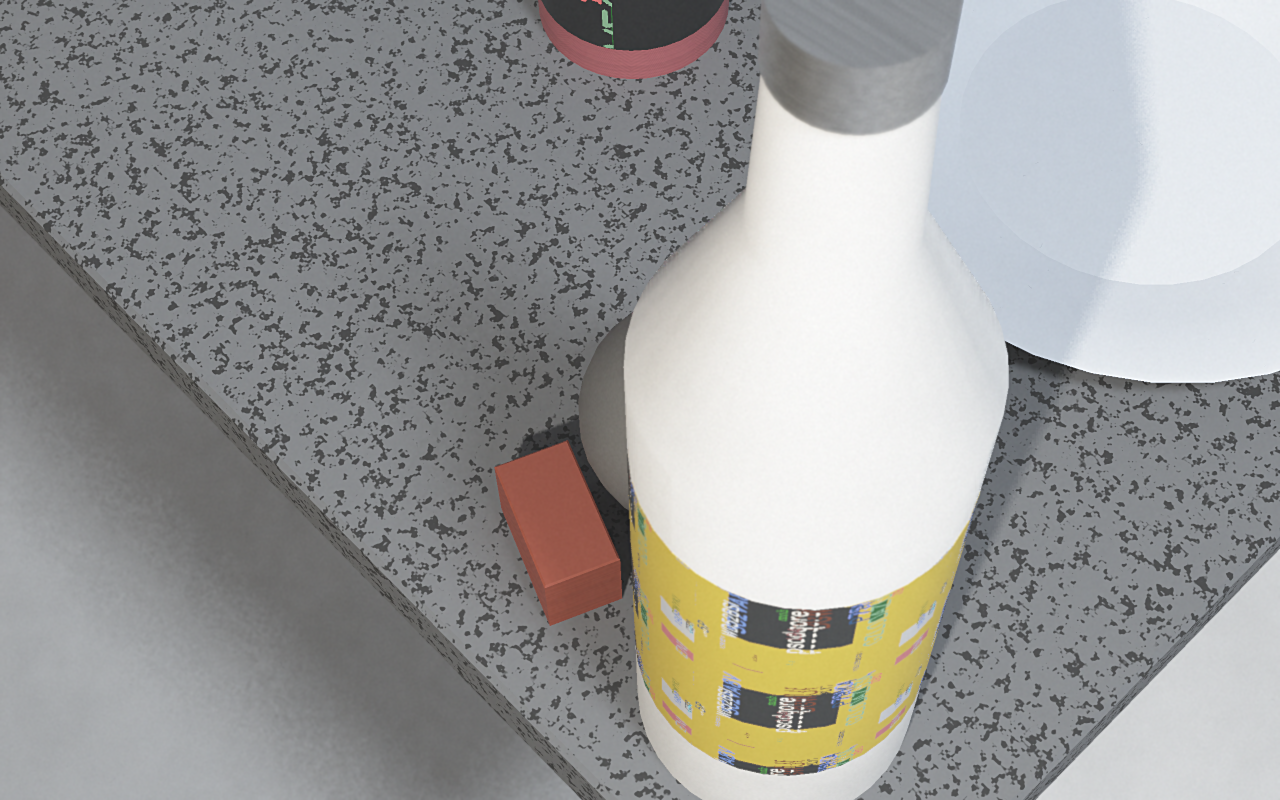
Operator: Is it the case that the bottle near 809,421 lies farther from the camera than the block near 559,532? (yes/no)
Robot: No
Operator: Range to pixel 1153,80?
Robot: 66.4 centimeters
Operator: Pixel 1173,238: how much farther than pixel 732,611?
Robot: 20.2 centimeters
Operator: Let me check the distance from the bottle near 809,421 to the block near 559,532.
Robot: 20.1 centimeters
